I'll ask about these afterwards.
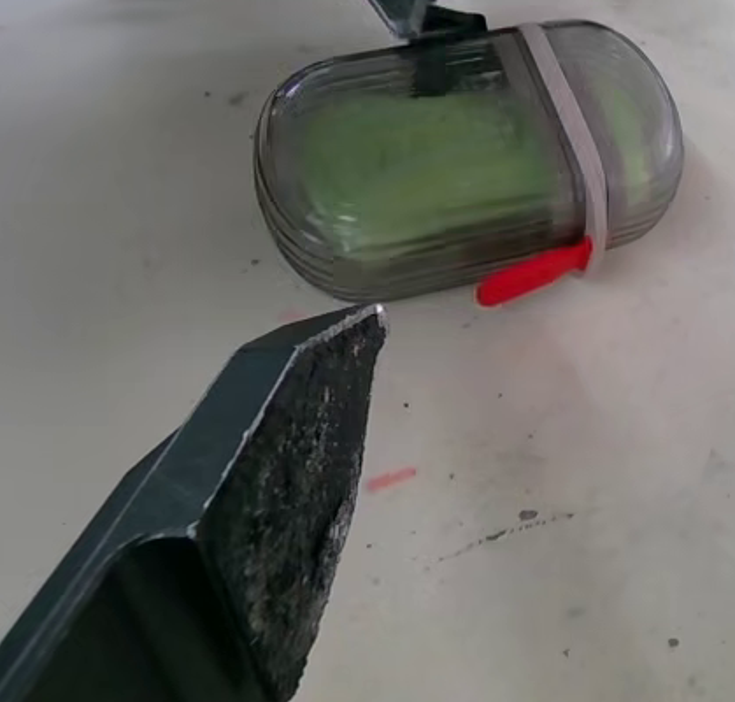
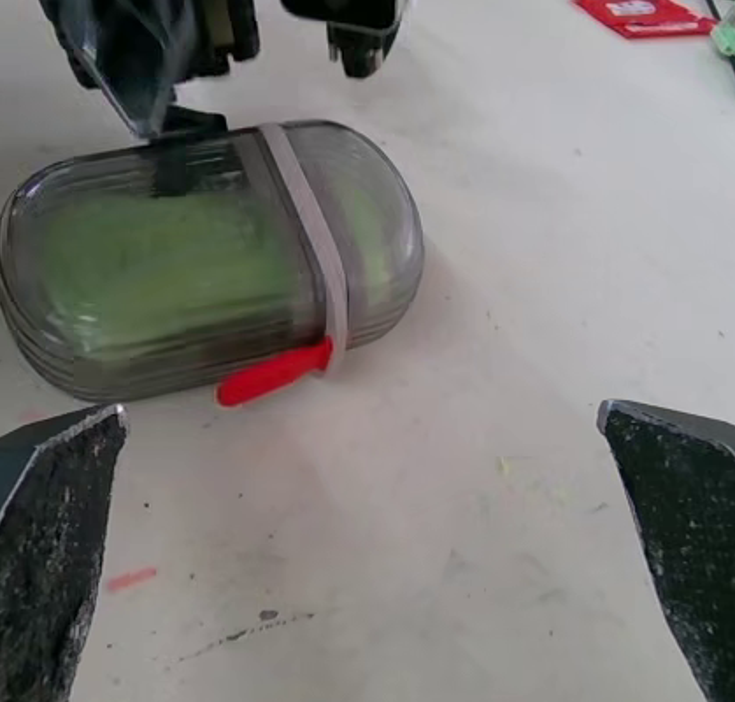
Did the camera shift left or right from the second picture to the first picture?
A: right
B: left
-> B
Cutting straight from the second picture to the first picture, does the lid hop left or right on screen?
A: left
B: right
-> B
